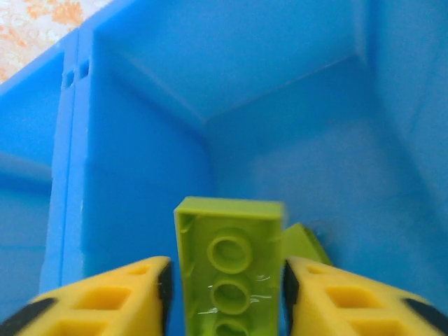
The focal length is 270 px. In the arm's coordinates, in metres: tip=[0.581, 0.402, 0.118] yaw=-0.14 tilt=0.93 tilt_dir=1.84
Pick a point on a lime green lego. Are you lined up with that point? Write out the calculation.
Lime green lego: at (230, 259)
Spot straight below the gripper: (227, 268)
Offset right in the image ≈ 0.004 m
Offset up in the image ≈ 0.003 m
Image right, in the arm's axes = (cos(yaw), sin(yaw)) = (cos(-0.14), sin(-0.14)) = (0.990, -0.140)
Image up, in the arm's axes = (-sin(yaw), cos(yaw)) = (0.140, 0.990)
Move = offset right × image right + offset up × image up = 0.004 × (0.990, -0.140) + 0.003 × (0.140, 0.990) = (0.004, 0.002) m
New position = tip + move = (0.581, 0.402) + (0.004, 0.002) = (0.585, 0.404) m
Distance to move = √(0.004² + 0.002²) = 0.004 m
Lined up (within 0.02 m)? 0.004 < 0.02, so yes
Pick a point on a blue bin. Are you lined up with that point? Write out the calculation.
Blue bin: at (280, 105)
Spot straight below the gripper: (227, 268)
Offset right in the image ≈ 0.000 m
Offset up in the image ≈ 0.114 m
Image right, in the arm's axes = (cos(yaw), sin(yaw)) = (cos(-0.14), sin(-0.14)) = (0.990, -0.140)
Image up, in the arm's axes = (-sin(yaw), cos(yaw)) = (0.140, 0.990)
Move = offset right × image right + offset up × image up = 0.000 × (0.990, -0.140) + 0.114 × (0.140, 0.990) = (0.016, 0.113) m
New position = tip + move = (0.581, 0.402) + (0.016, 0.113) = (0.597, 0.515) m
Distance to move = √(0.016² + 0.113²) = 0.114 m
Lined up (within 0.02 m)? 0.114 ≥ 0.02, so no
